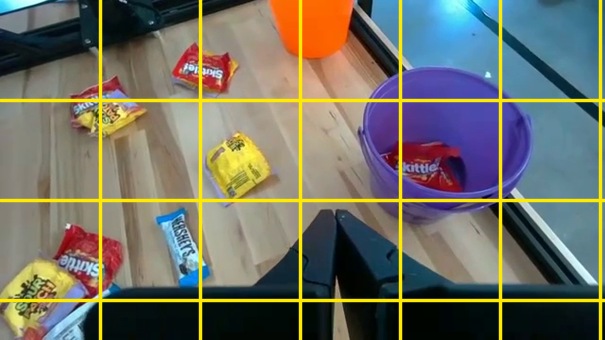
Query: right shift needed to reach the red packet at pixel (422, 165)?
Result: Yes
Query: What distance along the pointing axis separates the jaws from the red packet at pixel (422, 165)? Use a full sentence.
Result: Along the gripper's pointing direction, the red packet at pixel (422, 165) lies ahead of the fingertips by 240mm.
